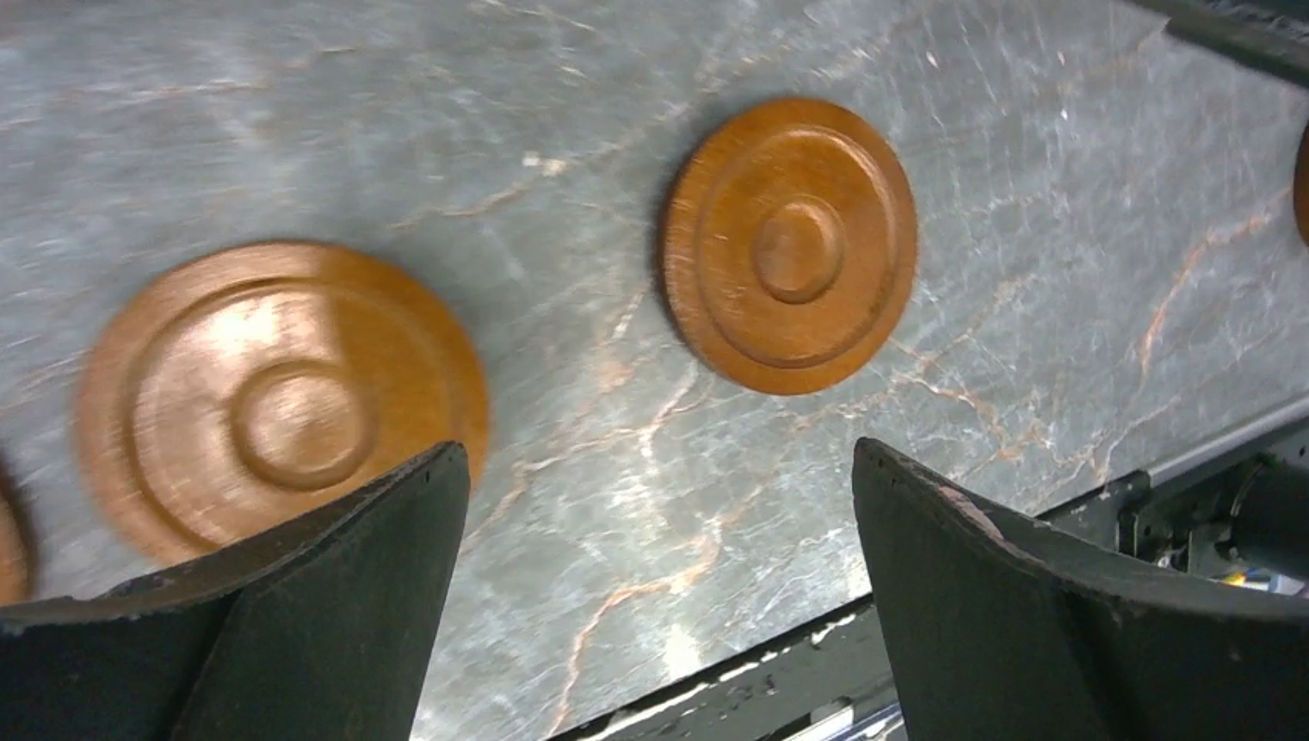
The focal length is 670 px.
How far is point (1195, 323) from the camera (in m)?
0.360
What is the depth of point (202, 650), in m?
0.063
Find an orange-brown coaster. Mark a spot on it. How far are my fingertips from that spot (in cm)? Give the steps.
Where the fingertips would meet: at (656, 456), depth ≈ 14.9 cm
Orange-brown coaster: at (788, 227), depth ≈ 24.7 cm
Ahead = object depth - fingertip depth = 24.7 - 14.9 = 9.8 cm
Right of the fingertips ≈ 4.7 cm
Down from the fingertips ≈ -7.2 cm
Distance = √(ahead² + right² + down²) = √(9.8² + 4.7² + (-7.2)²) = 13.0 cm
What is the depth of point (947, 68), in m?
0.270
